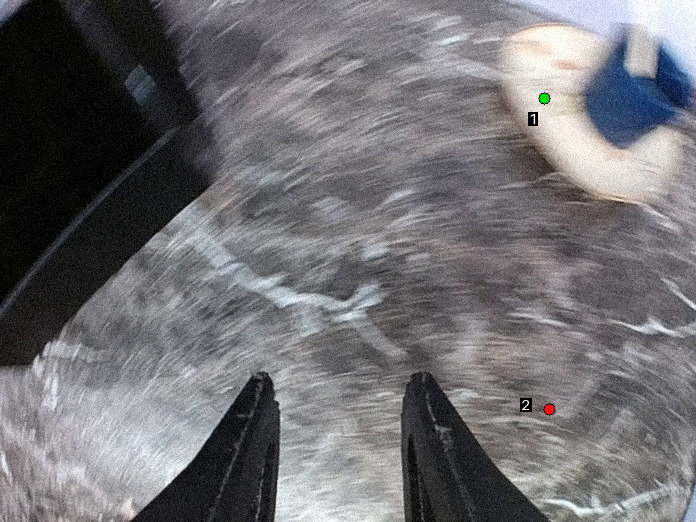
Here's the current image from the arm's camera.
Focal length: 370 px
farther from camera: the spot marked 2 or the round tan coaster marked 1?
the round tan coaster marked 1
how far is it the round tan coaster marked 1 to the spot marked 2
approximately 0.260 m
